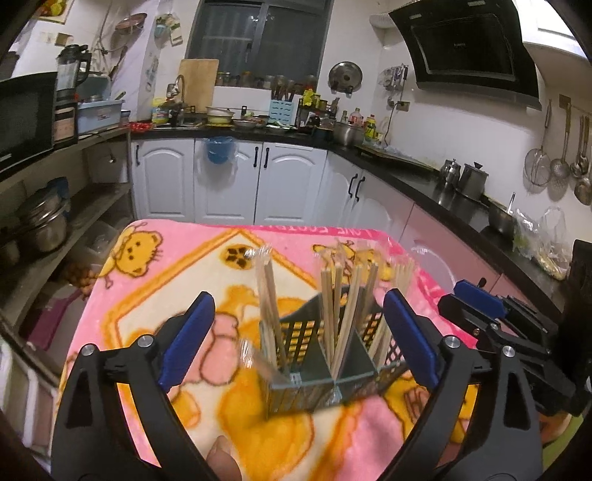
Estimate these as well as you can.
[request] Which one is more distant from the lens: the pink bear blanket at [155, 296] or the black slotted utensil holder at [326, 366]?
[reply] the pink bear blanket
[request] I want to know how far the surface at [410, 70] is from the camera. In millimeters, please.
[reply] 1235 mm
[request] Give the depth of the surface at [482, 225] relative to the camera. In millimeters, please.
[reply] 490 mm
